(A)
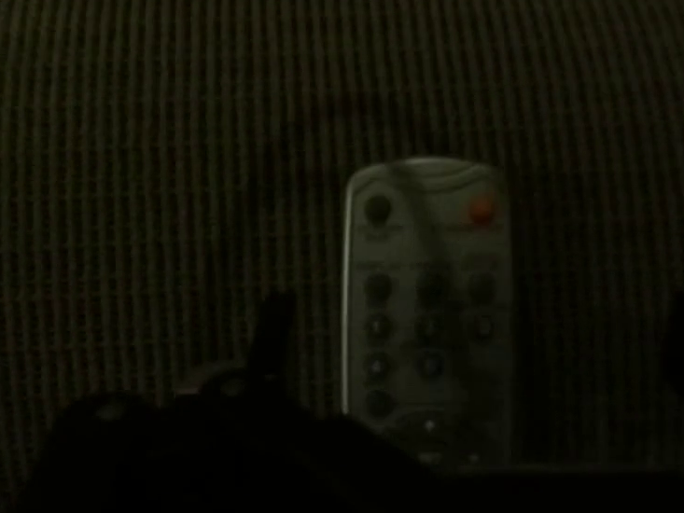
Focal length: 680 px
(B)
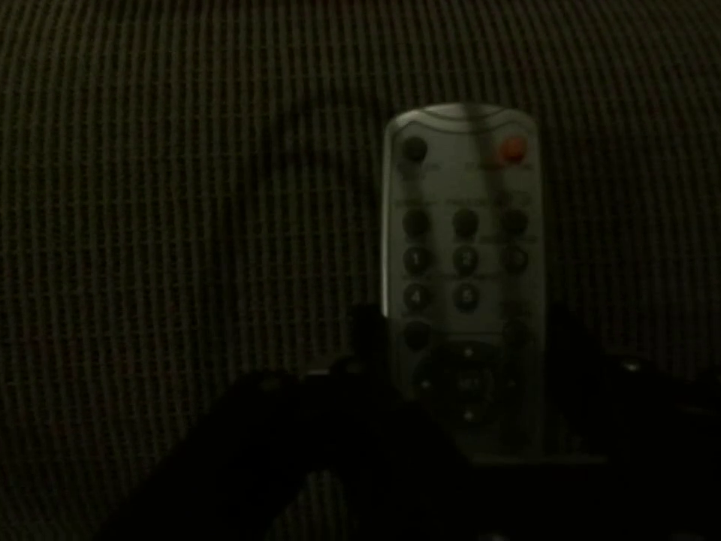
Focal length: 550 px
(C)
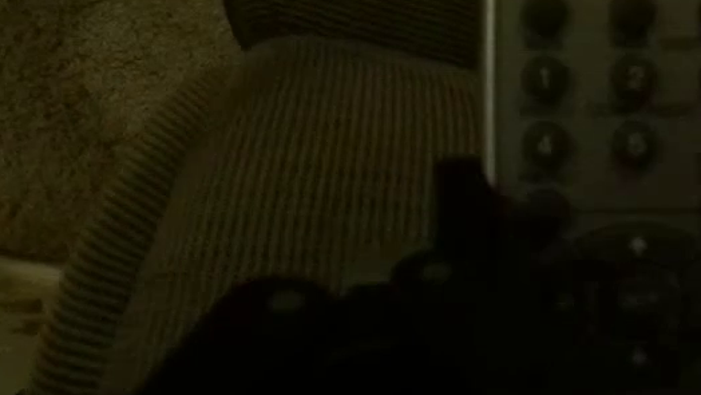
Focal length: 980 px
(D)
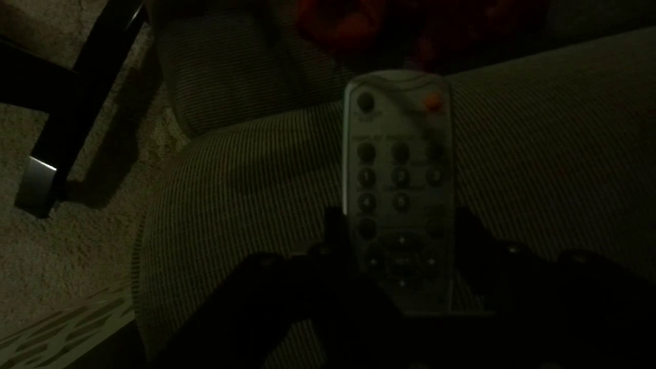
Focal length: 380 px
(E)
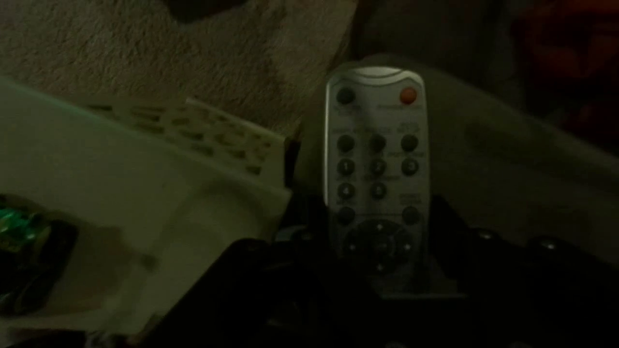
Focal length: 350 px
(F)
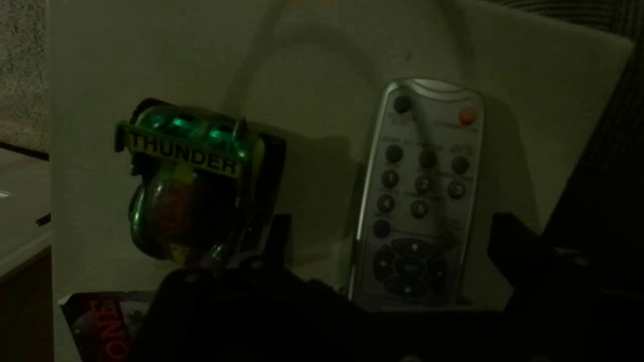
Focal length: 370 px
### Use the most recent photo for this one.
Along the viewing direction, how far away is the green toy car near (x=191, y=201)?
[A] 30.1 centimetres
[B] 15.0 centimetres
B

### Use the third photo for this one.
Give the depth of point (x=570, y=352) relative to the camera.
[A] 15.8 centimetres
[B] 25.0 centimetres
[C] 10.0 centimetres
C

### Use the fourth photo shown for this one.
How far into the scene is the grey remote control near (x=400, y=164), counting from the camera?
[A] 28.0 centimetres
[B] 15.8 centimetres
B

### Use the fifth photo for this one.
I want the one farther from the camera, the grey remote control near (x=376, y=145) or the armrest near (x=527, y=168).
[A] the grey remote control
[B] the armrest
B

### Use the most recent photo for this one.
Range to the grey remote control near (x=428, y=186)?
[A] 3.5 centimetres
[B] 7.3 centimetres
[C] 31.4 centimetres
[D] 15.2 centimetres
D

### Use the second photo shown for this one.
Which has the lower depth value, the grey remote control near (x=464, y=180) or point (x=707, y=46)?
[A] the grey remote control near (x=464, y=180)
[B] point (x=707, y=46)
A

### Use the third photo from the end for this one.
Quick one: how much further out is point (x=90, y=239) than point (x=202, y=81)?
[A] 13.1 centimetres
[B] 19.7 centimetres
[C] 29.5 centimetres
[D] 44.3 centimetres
D

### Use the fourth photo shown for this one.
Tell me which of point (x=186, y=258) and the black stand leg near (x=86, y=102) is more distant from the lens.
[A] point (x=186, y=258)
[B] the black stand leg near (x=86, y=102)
B

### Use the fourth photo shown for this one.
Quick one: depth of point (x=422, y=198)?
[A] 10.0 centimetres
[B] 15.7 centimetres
B

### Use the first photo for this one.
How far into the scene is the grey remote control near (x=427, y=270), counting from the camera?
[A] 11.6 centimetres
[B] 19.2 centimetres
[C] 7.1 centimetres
B

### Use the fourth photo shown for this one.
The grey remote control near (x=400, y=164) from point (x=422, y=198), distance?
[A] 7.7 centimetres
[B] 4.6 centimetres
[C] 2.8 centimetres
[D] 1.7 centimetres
D

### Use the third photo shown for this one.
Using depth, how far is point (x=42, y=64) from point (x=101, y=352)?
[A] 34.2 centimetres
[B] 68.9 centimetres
B

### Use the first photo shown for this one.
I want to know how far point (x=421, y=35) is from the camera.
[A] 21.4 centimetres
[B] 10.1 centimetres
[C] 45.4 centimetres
A

